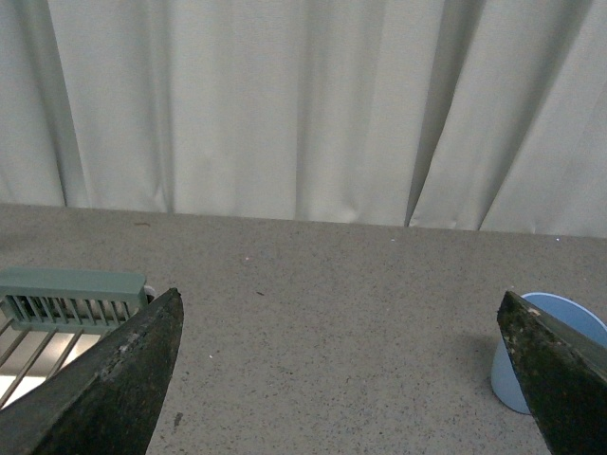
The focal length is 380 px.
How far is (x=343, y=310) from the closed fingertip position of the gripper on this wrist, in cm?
38.6

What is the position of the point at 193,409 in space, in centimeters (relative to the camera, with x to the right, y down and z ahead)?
(-10.3, 16.6, 35.5)

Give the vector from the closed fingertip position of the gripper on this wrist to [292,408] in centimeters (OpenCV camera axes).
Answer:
(-2.0, 15.0, 26.2)

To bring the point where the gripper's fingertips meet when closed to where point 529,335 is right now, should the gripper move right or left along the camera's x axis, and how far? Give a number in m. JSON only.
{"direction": "right", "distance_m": 0.042}

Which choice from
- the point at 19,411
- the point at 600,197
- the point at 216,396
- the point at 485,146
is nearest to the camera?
the point at 19,411

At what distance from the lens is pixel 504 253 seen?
1.990 feet

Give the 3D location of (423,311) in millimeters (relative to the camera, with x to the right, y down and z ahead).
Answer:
(155, 100, 486)

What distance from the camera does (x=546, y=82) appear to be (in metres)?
0.517

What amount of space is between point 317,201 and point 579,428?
56.4 cm

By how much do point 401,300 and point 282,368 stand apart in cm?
19.0

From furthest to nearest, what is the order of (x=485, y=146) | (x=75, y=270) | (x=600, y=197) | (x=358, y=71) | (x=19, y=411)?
(x=600, y=197) → (x=485, y=146) → (x=358, y=71) → (x=75, y=270) → (x=19, y=411)

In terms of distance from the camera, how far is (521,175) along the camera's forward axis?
0.585 meters

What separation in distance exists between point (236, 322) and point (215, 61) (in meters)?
0.343

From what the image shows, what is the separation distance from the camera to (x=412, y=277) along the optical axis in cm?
54.3

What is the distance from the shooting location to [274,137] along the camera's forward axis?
0.557 meters

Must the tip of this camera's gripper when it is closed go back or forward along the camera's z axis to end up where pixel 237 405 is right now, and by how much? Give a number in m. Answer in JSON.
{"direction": "forward", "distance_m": 0.260}

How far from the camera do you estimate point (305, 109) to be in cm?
54.7

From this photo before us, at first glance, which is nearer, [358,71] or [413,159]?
[358,71]

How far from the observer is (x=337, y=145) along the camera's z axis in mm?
572

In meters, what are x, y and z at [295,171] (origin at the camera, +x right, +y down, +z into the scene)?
(-0.012, -0.097, 0.588)

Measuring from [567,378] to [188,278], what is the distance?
1.581 ft

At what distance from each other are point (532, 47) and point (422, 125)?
16.6cm

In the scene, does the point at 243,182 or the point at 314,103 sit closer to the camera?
the point at 314,103

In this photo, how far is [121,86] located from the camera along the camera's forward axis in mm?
527

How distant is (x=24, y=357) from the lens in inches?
16.43

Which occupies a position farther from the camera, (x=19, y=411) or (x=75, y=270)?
(x=75, y=270)

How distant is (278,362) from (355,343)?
92 millimetres
